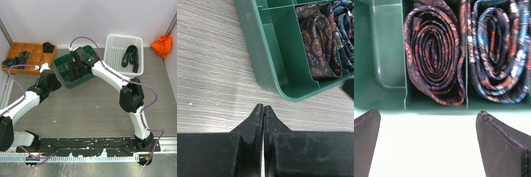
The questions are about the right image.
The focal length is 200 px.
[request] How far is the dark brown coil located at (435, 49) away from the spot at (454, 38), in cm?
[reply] 2.5
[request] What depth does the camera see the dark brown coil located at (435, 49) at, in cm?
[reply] 20.4
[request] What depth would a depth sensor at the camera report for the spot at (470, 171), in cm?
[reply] 28.8
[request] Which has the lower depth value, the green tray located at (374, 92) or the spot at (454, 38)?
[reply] spot at (454, 38)
